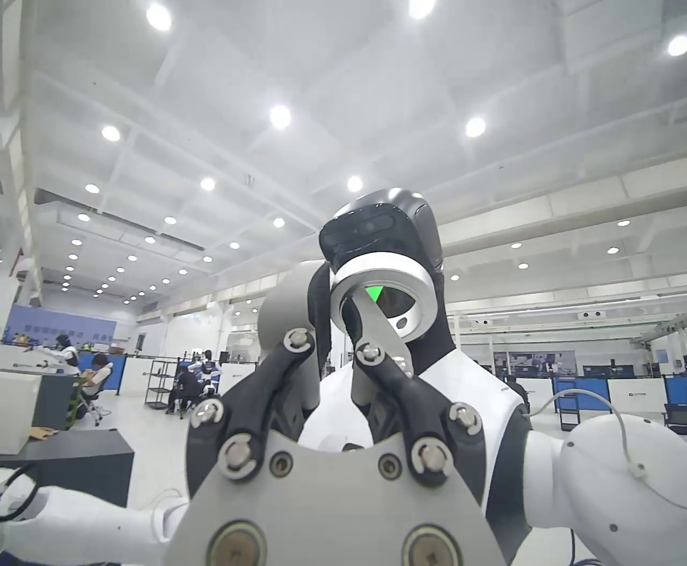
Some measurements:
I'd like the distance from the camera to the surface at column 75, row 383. 2.90 m.
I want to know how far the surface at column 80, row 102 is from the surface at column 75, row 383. 3.60 m.
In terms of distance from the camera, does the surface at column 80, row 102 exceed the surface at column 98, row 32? Yes.
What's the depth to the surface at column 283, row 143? 3.62 m.
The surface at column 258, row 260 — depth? 7.00 m.
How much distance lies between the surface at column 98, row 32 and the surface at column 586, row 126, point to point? 5.83 m.
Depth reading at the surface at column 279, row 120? 3.28 m.
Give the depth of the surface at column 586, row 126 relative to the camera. 3.00 m.
